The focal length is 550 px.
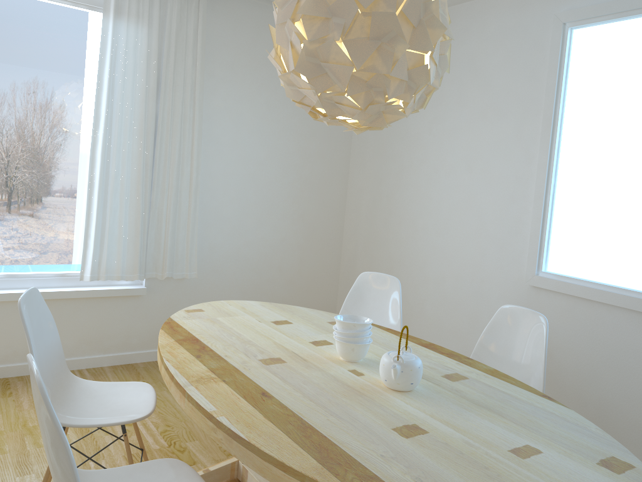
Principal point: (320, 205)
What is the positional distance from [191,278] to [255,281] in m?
0.53

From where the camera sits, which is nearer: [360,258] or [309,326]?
[309,326]

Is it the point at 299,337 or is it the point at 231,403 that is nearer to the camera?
the point at 231,403

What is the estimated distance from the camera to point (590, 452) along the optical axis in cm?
153

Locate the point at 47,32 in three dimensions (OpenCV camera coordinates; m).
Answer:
(-1.73, -1.09, 3.51)

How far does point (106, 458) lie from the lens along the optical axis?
2634mm

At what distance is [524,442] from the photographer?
1558 mm

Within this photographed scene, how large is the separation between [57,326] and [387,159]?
265cm

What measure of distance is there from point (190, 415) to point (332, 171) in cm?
323

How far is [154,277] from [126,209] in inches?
20.2

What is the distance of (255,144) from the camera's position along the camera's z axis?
169 inches

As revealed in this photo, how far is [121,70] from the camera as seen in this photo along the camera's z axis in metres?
3.62

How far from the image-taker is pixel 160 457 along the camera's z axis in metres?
2.69

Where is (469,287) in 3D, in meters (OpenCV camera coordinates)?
(0.99, 0.54, 3.67)

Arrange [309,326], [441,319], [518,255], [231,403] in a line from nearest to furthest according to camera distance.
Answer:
[231,403], [309,326], [518,255], [441,319]

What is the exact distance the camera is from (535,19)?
3.35 m

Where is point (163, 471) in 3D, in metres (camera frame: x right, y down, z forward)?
(-0.49, 0.82, 1.72)

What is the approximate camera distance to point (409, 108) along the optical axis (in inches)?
73.3

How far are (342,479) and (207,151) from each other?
3.12 metres

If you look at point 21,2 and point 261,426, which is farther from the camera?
point 21,2

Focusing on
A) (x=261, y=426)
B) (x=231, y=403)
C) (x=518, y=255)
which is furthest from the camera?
(x=518, y=255)

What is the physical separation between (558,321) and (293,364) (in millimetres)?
1829

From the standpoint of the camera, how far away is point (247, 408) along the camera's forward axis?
1619 millimetres
